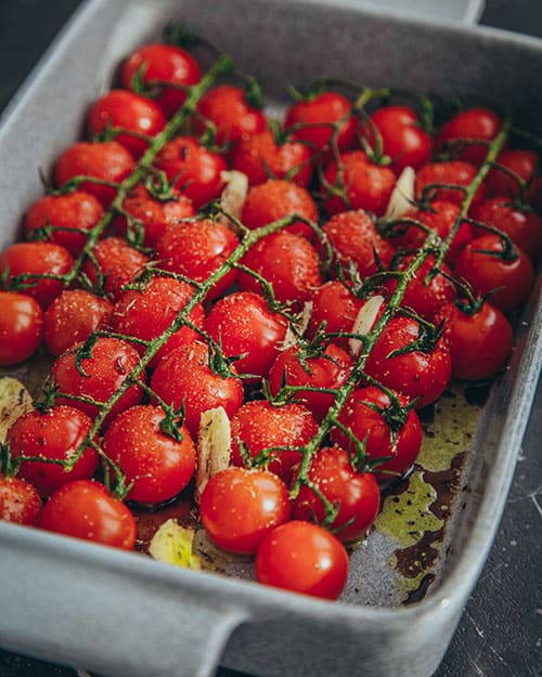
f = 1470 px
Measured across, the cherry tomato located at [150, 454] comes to 30mm.
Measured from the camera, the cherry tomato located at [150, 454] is 444mm away.
